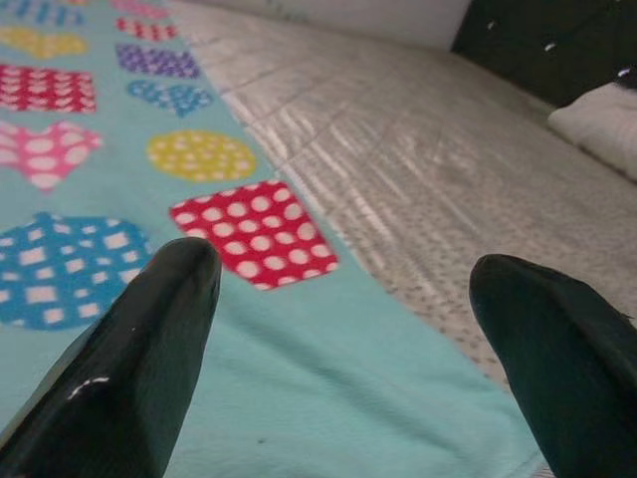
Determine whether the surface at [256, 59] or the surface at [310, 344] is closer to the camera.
surface at [310, 344]
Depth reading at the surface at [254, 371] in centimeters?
28.0
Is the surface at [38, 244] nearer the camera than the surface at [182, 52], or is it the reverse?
surface at [38, 244]
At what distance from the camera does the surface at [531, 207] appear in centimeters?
66.0
